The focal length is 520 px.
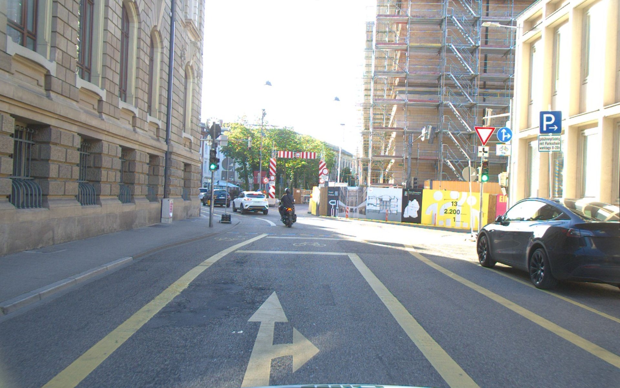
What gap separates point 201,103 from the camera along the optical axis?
29.7 m

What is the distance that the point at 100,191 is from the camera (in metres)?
15.3

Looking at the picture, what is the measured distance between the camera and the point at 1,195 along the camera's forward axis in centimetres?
1006

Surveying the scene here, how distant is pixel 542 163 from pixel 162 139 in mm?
15242

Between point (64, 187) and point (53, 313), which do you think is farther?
point (64, 187)

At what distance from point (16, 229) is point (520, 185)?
58.4 feet

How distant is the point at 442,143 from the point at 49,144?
32841mm

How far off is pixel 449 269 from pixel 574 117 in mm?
8674

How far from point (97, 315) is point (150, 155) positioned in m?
14.9

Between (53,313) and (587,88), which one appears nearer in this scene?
(53,313)

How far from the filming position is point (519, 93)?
69.6 feet

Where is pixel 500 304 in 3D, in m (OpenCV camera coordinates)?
(2.78, 1.63, 7.82)

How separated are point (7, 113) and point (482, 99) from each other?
119 ft

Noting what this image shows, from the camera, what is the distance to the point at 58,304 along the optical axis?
7126mm

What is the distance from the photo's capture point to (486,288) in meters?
9.33

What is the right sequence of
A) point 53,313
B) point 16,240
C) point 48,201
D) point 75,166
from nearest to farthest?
point 53,313 → point 16,240 → point 48,201 → point 75,166

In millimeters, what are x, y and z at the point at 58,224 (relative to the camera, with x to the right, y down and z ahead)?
(-6102, 755, 12409)

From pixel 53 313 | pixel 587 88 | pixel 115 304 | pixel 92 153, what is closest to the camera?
pixel 53 313

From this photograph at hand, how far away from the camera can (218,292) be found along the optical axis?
27.2ft

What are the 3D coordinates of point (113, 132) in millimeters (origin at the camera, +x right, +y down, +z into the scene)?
(-6128, -1684, 15818)

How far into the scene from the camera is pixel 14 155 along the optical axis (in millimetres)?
10595

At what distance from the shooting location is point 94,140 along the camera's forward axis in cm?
1508

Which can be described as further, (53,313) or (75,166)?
(75,166)
